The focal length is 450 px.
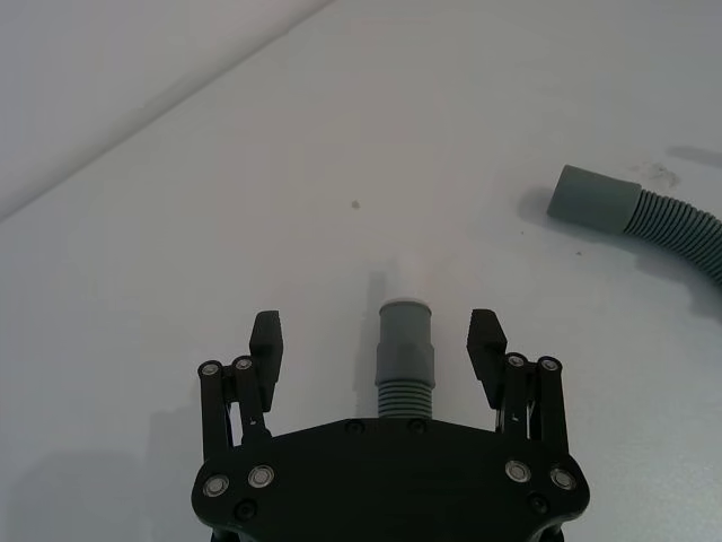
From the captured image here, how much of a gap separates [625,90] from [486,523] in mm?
351

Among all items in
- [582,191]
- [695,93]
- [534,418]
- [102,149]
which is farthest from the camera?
[102,149]

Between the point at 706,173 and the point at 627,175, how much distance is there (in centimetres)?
4.7

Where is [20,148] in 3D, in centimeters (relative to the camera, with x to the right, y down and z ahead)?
(-27.0, -9.9, 35.0)

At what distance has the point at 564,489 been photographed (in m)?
0.10

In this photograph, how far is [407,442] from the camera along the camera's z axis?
0.359 ft

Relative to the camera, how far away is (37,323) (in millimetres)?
298

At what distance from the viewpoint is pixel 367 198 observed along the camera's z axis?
12.65 inches

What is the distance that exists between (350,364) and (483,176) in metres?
0.16

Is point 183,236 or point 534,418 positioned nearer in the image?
point 534,418

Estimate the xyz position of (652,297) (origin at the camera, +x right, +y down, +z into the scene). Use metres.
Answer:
(0.166, 0.014, 0.249)

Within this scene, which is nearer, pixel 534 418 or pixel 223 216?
pixel 534 418

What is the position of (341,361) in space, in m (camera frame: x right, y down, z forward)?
(-0.011, 0.052, 0.262)

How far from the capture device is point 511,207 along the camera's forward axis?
29.6 centimetres

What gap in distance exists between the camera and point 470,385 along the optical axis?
24.2 cm

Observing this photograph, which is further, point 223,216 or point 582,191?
point 223,216

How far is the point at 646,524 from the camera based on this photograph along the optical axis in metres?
0.20

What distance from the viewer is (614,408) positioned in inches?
8.83

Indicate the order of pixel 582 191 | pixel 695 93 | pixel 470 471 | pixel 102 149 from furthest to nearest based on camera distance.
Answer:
pixel 102 149, pixel 695 93, pixel 582 191, pixel 470 471

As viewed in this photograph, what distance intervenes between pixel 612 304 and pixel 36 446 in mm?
341

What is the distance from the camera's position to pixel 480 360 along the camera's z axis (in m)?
0.16

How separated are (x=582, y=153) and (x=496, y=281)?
0.395 feet

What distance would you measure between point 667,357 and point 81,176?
44.2 centimetres
